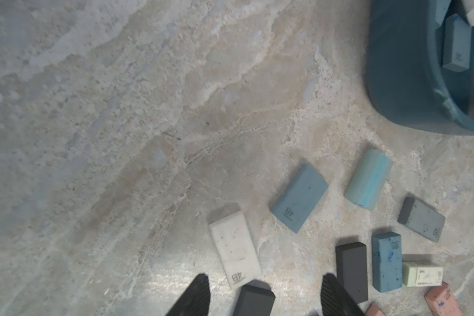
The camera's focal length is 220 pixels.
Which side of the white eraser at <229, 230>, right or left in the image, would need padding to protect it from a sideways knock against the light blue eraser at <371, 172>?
right

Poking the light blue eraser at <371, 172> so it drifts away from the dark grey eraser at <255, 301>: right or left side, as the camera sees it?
left

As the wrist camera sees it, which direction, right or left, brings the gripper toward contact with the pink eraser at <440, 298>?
right

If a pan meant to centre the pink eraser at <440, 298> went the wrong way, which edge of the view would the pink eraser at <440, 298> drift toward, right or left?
right

